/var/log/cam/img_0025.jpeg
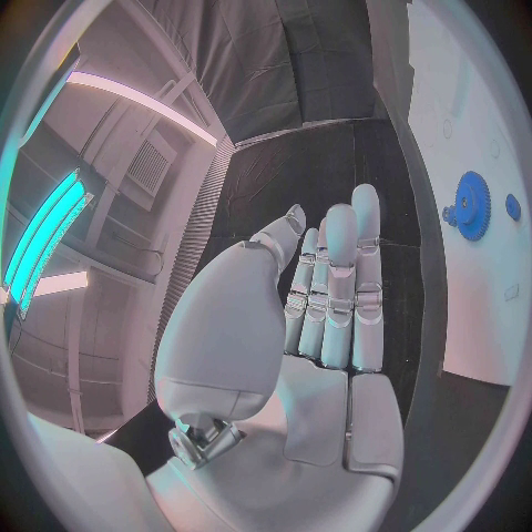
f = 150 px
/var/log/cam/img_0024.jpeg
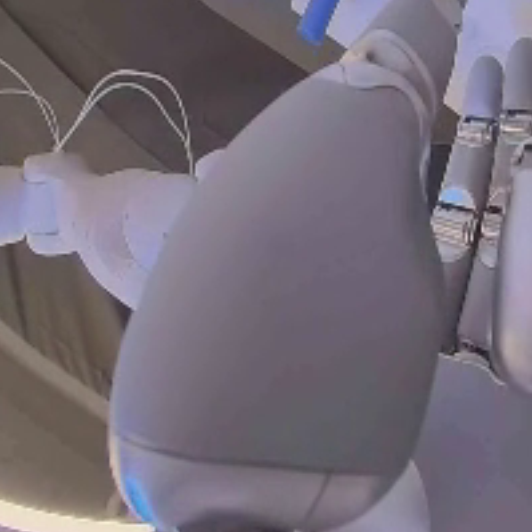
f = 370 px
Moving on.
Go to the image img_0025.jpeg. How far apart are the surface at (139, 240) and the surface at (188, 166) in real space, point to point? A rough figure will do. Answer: Approximately 0.9 m.
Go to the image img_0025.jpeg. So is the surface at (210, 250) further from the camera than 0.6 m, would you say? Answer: Yep.
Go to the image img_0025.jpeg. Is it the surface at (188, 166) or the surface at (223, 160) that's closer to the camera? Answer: The surface at (223, 160).
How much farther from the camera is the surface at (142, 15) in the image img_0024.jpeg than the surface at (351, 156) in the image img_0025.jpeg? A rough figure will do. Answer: 0.3 m.
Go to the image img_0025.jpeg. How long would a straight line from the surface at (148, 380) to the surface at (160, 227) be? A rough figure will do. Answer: Approximately 1.4 m.
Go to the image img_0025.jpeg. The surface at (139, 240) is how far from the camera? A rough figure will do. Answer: Approximately 1.3 m.
